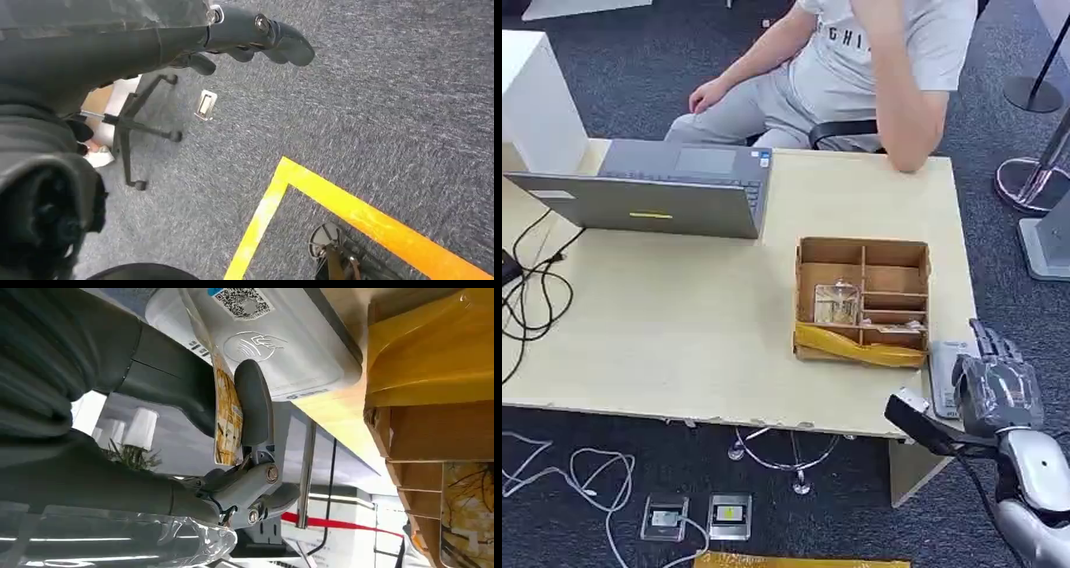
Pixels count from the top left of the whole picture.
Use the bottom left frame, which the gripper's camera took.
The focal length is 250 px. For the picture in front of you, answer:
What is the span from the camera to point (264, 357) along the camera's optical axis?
5.53 inches

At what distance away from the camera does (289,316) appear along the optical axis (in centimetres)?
11.3

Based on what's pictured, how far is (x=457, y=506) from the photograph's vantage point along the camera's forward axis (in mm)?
96

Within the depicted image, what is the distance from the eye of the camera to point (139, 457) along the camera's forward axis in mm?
2645

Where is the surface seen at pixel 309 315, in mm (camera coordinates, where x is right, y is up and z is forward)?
(29, 53, 116)

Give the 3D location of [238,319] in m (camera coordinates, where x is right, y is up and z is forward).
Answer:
(-0.004, 0.053, 0.120)

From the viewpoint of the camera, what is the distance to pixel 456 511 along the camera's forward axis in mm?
95

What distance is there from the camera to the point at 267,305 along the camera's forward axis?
11.0 cm

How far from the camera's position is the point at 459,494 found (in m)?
0.097

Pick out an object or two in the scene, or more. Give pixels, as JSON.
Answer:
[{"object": "yellowish patterned card", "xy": [229, 419]}, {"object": "sensor", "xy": [280, 346]}]

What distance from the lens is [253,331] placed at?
0.411 ft
